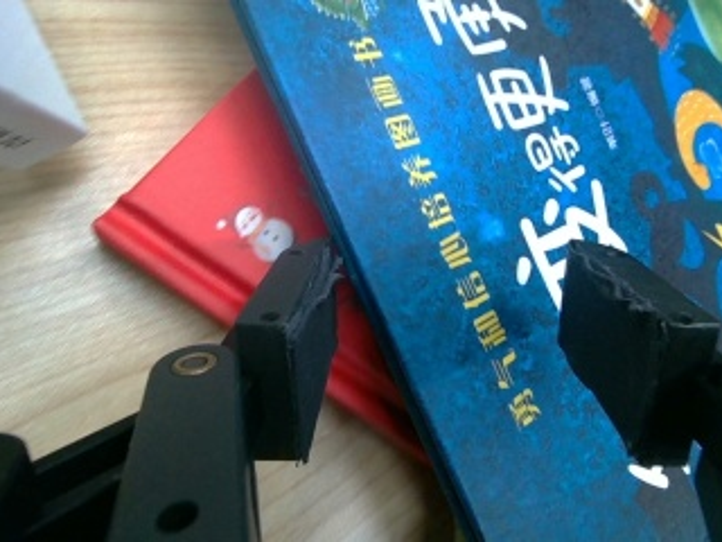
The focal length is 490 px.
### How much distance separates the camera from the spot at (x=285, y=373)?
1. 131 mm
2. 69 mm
2.

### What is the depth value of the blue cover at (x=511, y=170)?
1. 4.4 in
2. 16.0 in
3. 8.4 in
1.

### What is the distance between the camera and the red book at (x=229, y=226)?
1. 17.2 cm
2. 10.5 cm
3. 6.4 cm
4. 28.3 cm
2.

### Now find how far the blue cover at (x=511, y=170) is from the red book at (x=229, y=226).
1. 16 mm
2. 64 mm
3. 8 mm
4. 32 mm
2.

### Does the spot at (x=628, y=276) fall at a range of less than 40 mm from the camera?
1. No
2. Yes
1.

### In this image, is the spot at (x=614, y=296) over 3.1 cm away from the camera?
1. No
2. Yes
2.

